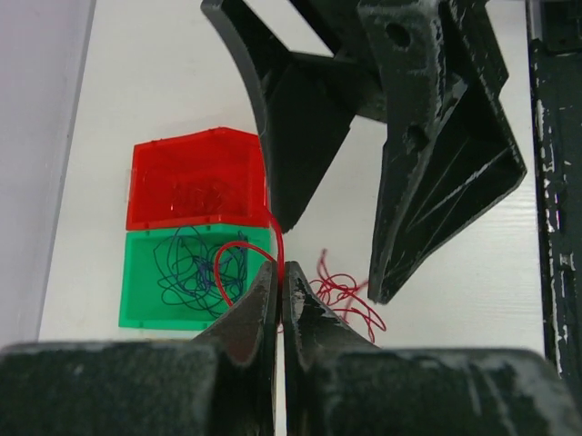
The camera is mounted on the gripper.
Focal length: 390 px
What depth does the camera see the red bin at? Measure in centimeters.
57.5
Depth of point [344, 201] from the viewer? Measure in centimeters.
49.2
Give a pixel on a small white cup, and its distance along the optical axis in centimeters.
No small white cup in view
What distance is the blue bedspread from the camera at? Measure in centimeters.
Not visible
